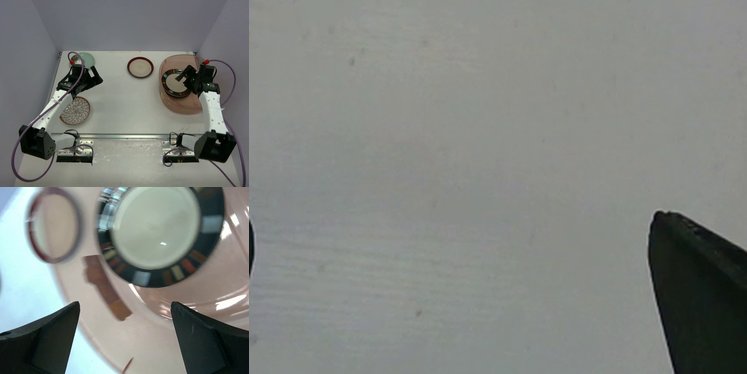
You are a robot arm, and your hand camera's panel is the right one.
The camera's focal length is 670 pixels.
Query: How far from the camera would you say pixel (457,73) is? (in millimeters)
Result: 345
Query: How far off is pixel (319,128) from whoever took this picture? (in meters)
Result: 0.315
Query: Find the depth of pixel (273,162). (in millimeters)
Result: 307
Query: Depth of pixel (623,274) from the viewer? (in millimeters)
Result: 415
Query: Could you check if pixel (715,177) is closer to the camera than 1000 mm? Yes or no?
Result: yes
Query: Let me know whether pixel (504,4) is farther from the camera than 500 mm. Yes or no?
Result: no
